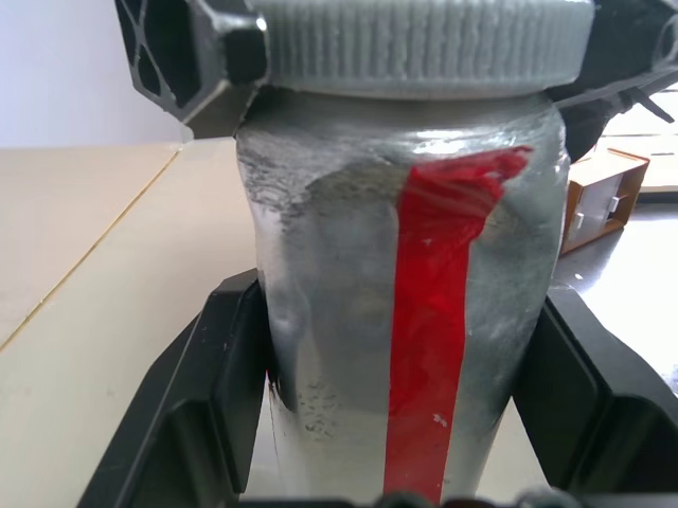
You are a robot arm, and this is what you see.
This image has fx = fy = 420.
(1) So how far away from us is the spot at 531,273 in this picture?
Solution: 63 millimeters
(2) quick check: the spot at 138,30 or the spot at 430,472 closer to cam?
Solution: the spot at 138,30
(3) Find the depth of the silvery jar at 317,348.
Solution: 67 millimeters
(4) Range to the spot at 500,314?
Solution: 64 millimeters
